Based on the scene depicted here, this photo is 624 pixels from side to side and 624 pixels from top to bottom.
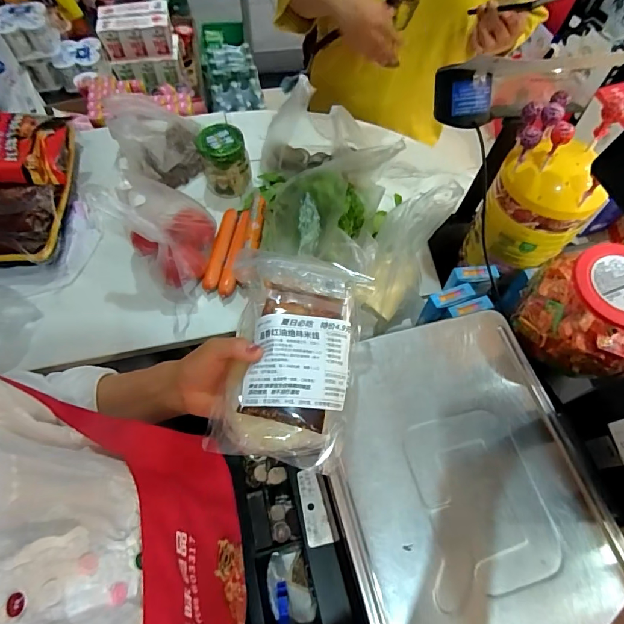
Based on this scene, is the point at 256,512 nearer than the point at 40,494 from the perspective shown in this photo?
No

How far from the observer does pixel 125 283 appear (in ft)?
2.40

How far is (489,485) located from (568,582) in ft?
0.33

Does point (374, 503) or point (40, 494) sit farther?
point (374, 503)

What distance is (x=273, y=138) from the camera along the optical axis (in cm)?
83.5

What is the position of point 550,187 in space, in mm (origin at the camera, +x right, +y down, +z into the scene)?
(301, -158, 523)

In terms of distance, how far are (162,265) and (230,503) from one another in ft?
1.29

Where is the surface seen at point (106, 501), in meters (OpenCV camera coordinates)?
(-0.140, 0.129, 0.282)

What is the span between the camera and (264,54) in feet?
6.96

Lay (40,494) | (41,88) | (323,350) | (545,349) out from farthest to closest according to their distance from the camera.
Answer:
(41,88) → (545,349) → (323,350) → (40,494)

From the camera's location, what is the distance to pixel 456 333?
488 millimetres

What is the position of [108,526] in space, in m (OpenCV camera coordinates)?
(-0.134, 0.141, 0.272)

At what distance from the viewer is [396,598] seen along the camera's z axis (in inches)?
14.62

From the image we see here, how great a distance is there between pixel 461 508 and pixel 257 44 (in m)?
2.32

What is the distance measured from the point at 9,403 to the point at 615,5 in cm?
223.5

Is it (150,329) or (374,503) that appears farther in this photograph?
(150,329)

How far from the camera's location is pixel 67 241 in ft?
2.47

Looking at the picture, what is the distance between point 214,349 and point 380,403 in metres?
0.19

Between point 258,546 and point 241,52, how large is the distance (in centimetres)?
158.9

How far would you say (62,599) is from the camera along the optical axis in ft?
0.74

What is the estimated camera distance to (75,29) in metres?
1.28

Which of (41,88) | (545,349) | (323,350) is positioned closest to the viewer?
(323,350)

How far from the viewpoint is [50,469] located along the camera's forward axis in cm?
26.7
